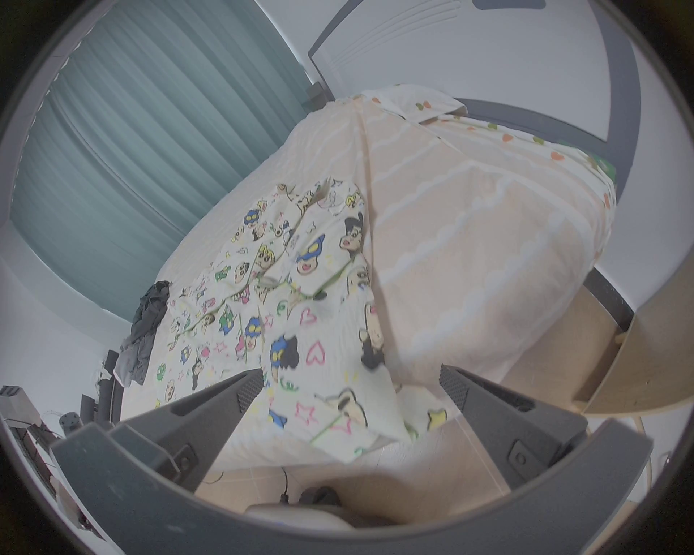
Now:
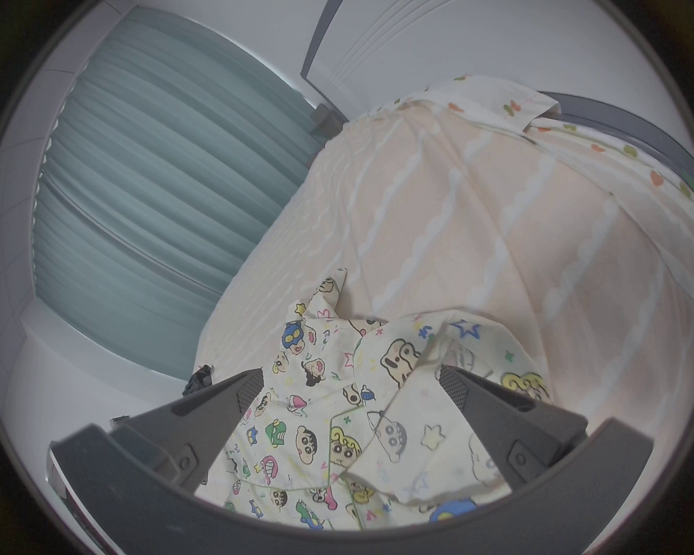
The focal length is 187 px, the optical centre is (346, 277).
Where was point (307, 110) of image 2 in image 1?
[305, 84]
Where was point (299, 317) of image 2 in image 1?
[259, 207]
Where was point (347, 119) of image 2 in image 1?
[334, 99]
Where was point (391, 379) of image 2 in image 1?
[299, 210]
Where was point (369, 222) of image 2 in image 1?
[313, 155]
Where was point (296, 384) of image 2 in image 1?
[246, 241]
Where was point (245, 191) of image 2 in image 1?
[230, 142]
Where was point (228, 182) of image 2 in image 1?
[217, 130]
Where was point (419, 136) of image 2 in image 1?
[351, 113]
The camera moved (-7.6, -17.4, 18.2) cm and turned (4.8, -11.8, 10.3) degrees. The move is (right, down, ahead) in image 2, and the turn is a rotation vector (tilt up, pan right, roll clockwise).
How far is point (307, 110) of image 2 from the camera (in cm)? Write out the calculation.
Match in image 1: (305, 84)
Lens distortion: too large to triangulate
Depth by eye ≈ 108.7 cm
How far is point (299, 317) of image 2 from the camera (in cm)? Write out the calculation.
Match in image 1: (259, 207)
Lens distortion: too large to triangulate
Depth by eye ≈ 31.1 cm
